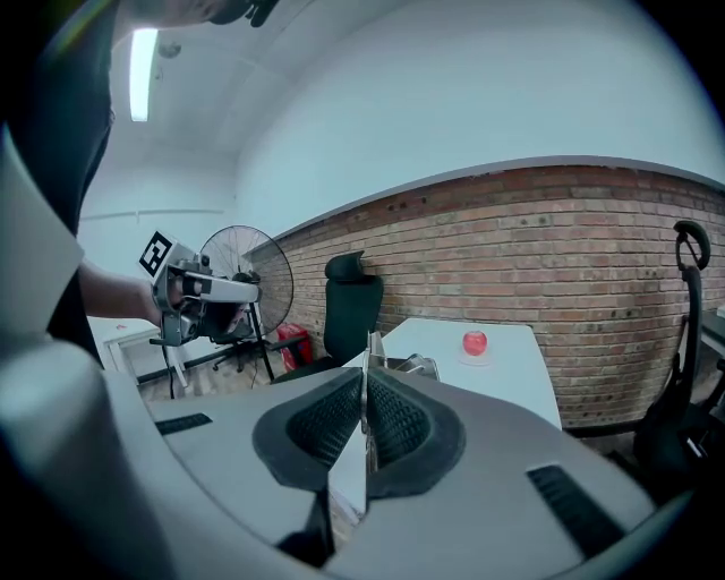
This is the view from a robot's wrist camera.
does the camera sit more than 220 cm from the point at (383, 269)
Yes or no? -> No
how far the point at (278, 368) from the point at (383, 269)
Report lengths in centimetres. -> 188.4
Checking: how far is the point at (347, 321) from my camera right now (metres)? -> 1.042
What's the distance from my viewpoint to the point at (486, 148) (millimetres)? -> 478
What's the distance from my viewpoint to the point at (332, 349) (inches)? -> 44.9
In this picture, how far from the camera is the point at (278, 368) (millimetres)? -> 1951
